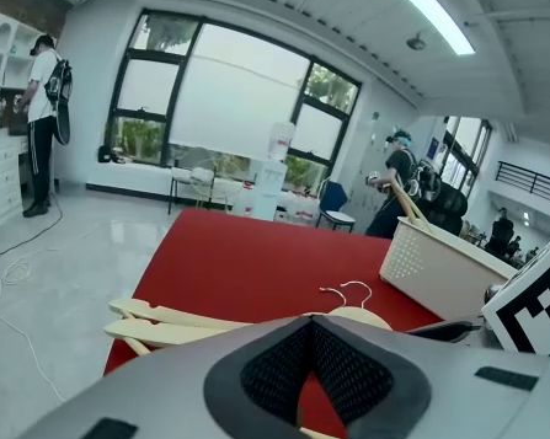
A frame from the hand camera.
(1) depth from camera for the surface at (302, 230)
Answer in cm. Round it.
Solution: 54 centimeters
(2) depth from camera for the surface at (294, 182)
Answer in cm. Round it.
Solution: 323 centimeters
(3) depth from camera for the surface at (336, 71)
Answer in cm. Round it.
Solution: 247 centimeters
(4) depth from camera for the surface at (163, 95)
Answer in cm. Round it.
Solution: 221 centimeters
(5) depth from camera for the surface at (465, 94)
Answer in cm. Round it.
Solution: 162 centimeters
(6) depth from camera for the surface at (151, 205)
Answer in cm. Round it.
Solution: 231 centimeters
